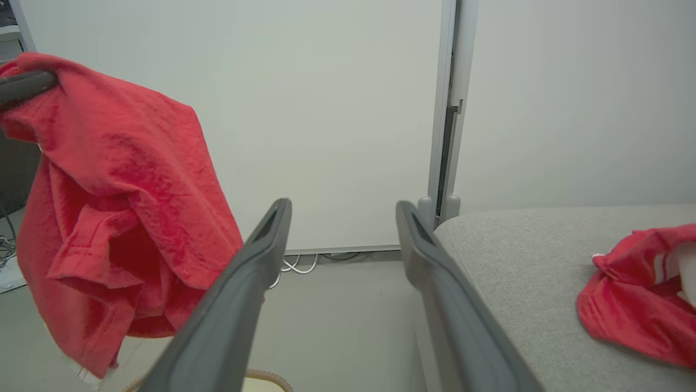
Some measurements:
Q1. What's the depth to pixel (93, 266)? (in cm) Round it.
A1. 13

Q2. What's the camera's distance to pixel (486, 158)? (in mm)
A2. 709

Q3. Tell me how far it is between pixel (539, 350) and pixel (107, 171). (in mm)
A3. 356

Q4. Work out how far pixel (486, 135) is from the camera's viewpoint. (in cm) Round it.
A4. 68

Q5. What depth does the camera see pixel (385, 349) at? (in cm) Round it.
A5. 61

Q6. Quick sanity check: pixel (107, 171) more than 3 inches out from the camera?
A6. Yes.

